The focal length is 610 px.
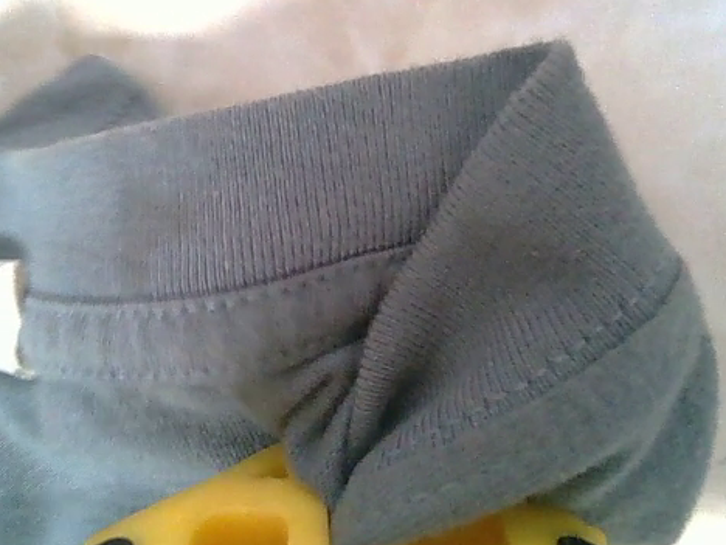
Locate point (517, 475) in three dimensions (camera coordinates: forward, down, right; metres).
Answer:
(0.064, 0.021, 0.016)

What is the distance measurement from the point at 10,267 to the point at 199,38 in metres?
0.060

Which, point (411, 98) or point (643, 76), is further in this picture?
point (643, 76)

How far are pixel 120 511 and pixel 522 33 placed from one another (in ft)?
0.362

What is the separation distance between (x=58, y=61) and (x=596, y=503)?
5.26 inches

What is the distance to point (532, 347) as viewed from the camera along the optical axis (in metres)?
0.065

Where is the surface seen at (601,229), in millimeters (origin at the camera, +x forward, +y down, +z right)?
(68, -5, 26)

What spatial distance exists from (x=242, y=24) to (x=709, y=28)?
8.2cm

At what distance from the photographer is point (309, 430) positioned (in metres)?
0.079

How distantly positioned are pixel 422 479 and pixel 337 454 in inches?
0.59

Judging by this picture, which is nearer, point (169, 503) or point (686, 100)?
point (169, 503)

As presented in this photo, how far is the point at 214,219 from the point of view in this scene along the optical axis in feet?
0.251

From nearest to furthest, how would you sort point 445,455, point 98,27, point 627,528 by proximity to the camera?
point 445,455 < point 627,528 < point 98,27

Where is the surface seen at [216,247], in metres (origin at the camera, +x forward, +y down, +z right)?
(0.076, -0.003, -0.019)

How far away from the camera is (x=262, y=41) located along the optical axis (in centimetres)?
11.6

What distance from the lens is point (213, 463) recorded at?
3.55 inches

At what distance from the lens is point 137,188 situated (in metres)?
0.080

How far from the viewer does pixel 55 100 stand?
0.125m

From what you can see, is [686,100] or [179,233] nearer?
[179,233]

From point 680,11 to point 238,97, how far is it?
0.079 metres

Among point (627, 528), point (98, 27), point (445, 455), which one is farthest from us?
point (98, 27)

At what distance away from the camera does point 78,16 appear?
12.8cm

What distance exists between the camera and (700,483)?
8.9 centimetres
